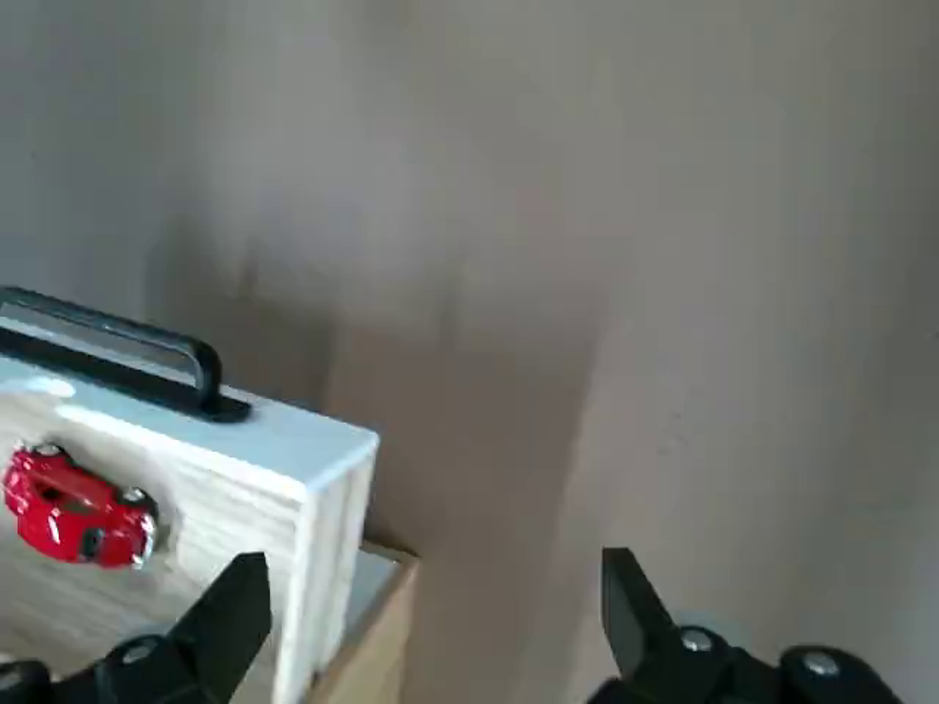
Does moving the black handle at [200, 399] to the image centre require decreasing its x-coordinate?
No
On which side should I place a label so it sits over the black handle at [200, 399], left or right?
Left
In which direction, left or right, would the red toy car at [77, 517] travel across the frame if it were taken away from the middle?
Left
